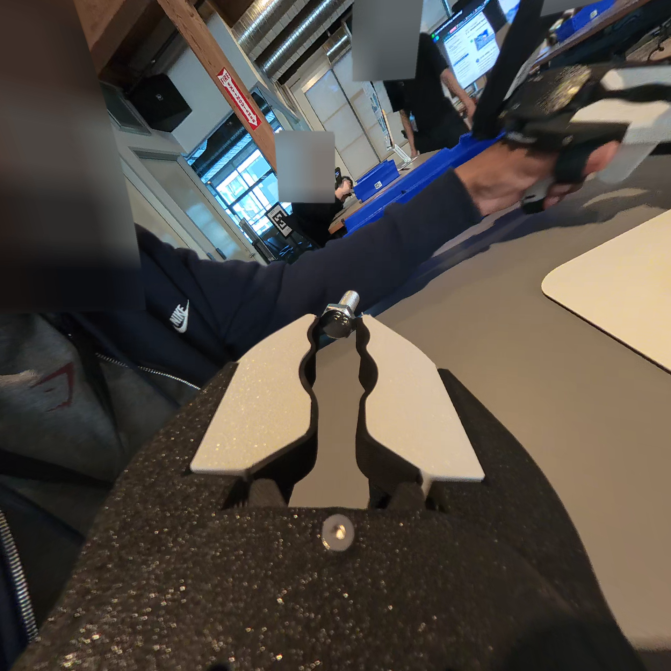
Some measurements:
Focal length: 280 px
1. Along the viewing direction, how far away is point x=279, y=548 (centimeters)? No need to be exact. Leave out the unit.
5
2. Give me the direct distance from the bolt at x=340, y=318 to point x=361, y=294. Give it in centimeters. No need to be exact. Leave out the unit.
25
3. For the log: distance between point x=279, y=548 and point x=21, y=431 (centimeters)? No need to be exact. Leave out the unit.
32
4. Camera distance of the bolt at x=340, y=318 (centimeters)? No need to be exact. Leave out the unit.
13
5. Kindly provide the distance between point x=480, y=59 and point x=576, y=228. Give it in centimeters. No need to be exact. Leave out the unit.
608
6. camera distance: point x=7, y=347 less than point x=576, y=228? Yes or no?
Yes.
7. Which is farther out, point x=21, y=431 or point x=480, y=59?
point x=480, y=59
